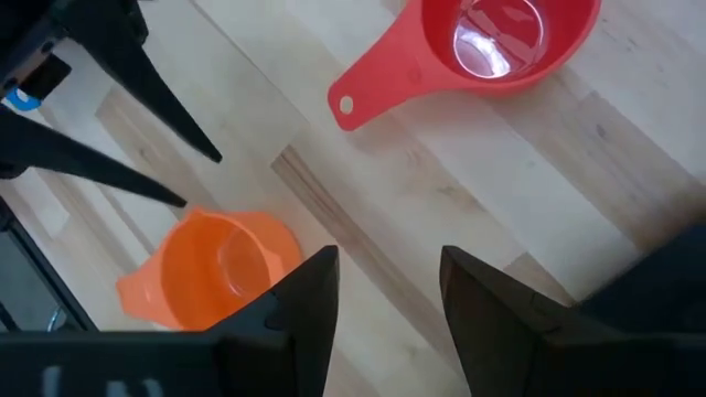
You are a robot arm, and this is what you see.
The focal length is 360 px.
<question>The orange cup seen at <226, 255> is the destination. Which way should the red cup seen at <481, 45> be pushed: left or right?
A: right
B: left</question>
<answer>B</answer>
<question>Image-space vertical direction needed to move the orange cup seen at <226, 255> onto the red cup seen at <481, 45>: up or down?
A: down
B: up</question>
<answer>B</answer>
